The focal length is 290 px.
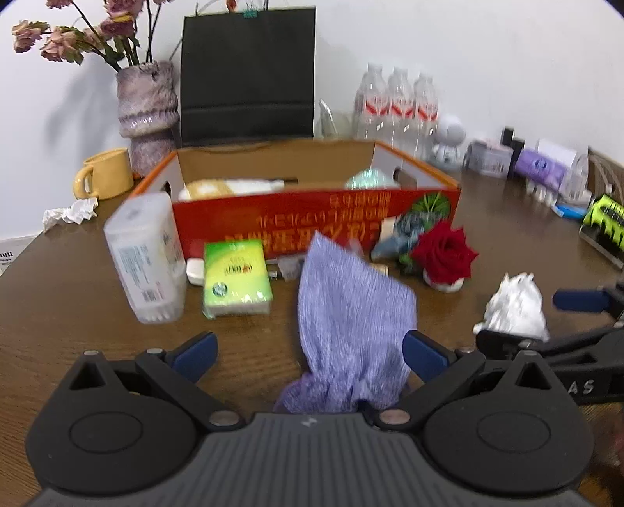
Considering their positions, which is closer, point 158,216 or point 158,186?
point 158,216

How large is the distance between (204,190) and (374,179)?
187 millimetres

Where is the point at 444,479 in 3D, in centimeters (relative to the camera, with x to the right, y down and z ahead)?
(2.4, 4.0, 3.8)

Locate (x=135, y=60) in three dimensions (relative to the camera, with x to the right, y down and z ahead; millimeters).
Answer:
(-330, -380, 375)

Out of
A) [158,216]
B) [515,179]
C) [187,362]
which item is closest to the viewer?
[187,362]

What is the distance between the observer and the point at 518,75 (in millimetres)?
540

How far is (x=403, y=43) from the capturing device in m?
0.51

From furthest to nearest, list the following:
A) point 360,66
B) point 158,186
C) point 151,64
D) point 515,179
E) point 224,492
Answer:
point 515,179 → point 360,66 → point 151,64 → point 158,186 → point 224,492

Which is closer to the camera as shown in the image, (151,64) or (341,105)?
(151,64)

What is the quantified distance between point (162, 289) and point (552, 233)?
0.55 metres

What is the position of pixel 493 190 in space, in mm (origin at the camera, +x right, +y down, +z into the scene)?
(387, -150, 517)

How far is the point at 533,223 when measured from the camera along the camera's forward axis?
0.39m

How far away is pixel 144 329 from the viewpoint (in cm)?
19.3

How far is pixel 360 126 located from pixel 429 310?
489mm

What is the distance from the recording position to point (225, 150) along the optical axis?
407mm

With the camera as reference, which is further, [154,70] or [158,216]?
[154,70]

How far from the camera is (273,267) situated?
0.26 m

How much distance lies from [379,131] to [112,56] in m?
0.59

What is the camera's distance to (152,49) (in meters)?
0.45

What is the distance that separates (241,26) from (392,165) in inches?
14.92

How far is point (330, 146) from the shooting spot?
439 millimetres

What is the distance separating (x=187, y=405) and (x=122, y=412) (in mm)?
17

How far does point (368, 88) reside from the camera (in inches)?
21.16
